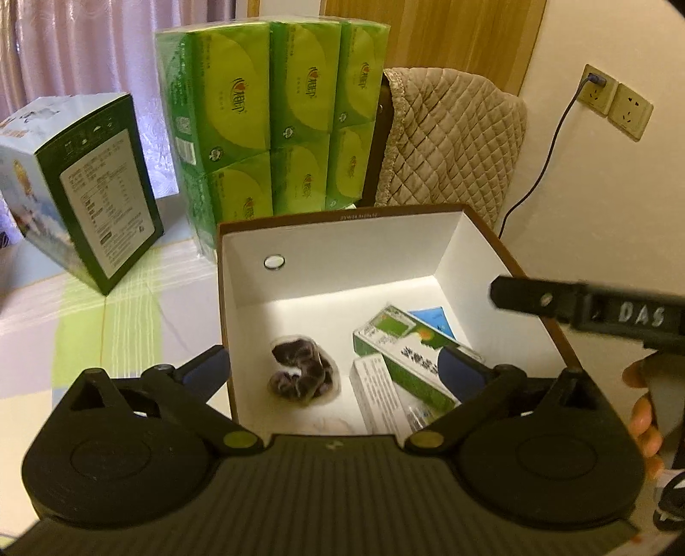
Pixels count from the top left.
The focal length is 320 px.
**In this picture, how far from the camera is the open box at (240,278)? I need it in centimeters. No need to be exact.**
30

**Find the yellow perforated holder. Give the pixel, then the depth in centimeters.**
not in view

